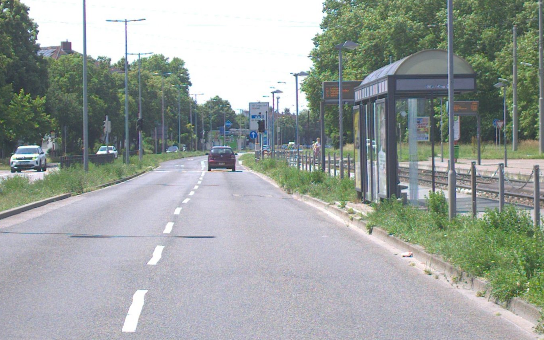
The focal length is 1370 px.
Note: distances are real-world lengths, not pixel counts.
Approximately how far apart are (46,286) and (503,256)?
4792 millimetres

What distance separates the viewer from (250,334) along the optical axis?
36.2ft

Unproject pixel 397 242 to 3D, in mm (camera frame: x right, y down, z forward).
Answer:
(1870, 1071, 20465)

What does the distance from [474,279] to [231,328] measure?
4.21 metres

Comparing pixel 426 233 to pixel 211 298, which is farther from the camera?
pixel 426 233

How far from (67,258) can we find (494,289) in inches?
243

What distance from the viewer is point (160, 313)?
40.4 feet

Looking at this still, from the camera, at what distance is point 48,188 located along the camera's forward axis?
3731cm

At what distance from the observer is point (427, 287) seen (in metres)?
14.4

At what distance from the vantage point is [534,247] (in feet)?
49.9

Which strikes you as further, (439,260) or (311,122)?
(311,122)

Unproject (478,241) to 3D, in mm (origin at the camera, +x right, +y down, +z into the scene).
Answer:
(2486, 861, 16577)

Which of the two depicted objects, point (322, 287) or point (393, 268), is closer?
point (322, 287)

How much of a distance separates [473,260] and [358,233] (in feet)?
24.8

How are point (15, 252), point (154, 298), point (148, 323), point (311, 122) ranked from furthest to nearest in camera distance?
point (311, 122) > point (15, 252) > point (154, 298) > point (148, 323)

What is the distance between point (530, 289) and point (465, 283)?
205cm

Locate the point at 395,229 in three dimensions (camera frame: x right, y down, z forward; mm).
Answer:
(1945, 927, 21728)

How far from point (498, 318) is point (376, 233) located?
34.2 feet

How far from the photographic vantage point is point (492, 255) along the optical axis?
47.4 ft

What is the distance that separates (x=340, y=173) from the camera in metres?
42.8

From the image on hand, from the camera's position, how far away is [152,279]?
49.0ft

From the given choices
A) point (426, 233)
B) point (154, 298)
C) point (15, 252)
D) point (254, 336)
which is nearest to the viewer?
point (254, 336)

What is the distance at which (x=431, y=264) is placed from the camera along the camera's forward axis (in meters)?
16.9
